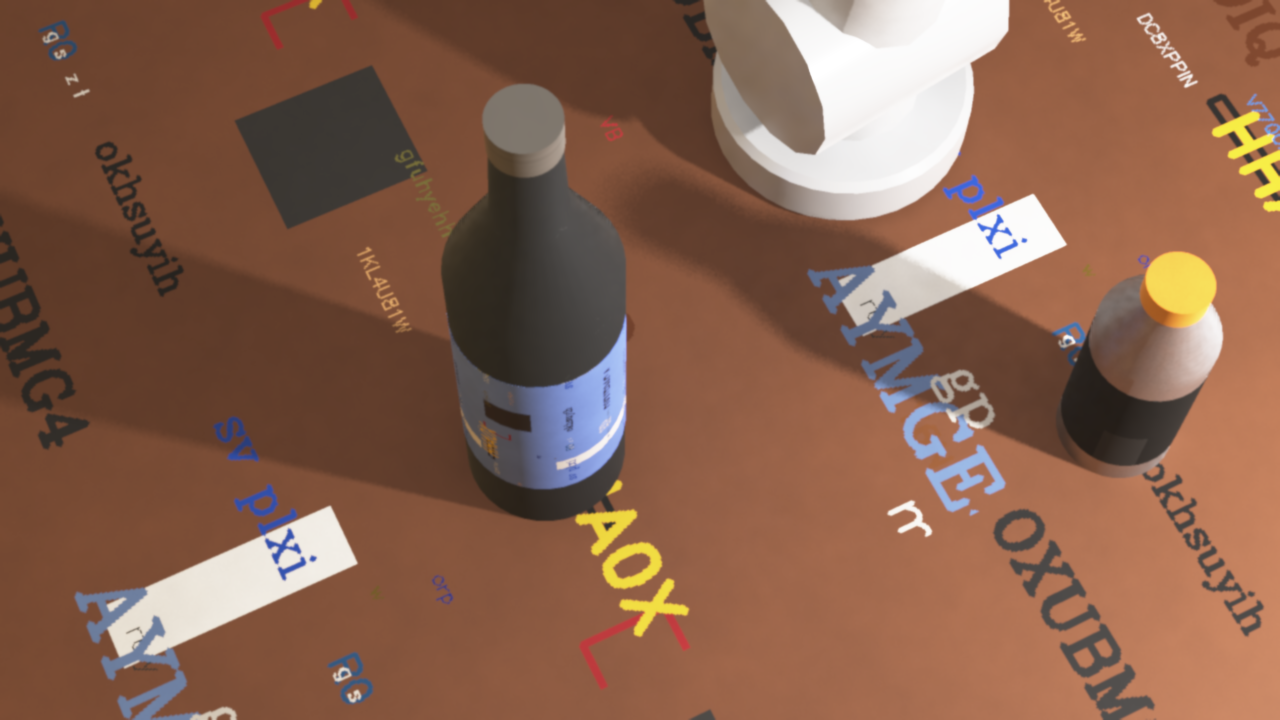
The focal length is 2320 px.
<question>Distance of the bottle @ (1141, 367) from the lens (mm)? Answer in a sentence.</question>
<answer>Its depth is about 1018 mm.</answer>
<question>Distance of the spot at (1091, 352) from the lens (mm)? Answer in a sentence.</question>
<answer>Its depth is about 1044 mm.</answer>
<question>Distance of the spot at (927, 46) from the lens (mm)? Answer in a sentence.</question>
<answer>Its depth is about 1084 mm.</answer>
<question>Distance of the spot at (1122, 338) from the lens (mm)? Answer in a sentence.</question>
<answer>Its depth is about 1018 mm.</answer>
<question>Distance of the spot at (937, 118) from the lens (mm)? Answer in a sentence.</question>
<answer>Its depth is about 1160 mm.</answer>
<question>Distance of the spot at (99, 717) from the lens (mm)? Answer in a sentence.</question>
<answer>Its depth is about 1059 mm.</answer>
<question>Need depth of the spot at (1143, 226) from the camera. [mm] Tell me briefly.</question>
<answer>Approximately 1174 mm.</answer>
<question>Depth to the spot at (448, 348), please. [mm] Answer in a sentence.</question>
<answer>The camera is 1141 mm from the spot at (448, 348).</answer>
